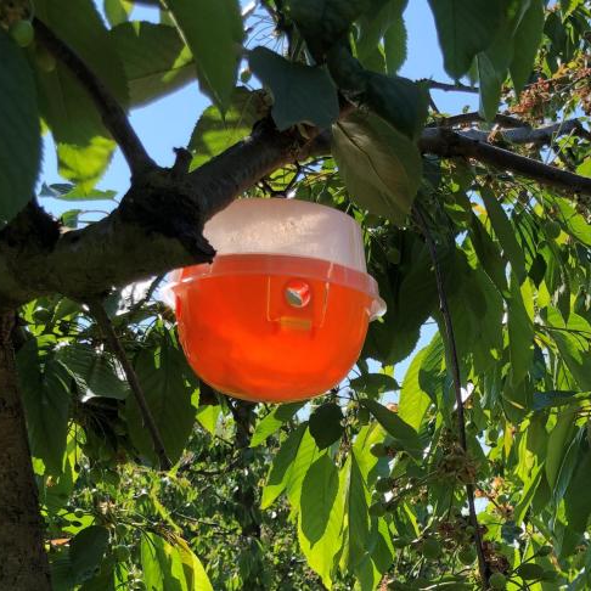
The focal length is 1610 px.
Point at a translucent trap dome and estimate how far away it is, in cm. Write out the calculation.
Pixel: (275, 302)
Edges: (214, 387), (341, 212)
Size in pixels = sqrt((341 - 214)^2 + (387 - 212)^2) = 216 px
Actual size: about 16.5 cm
Depth = focal length * actual size / size in pixels = 1610 * 16.5 / 216 = 123.0 cm
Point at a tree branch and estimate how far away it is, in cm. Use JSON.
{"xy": [138, 229], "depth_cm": 94.8}
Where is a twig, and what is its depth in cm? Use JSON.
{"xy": [569, 179], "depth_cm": 136.9}
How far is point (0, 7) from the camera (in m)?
0.868
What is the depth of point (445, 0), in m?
0.879
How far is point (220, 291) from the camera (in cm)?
121.3
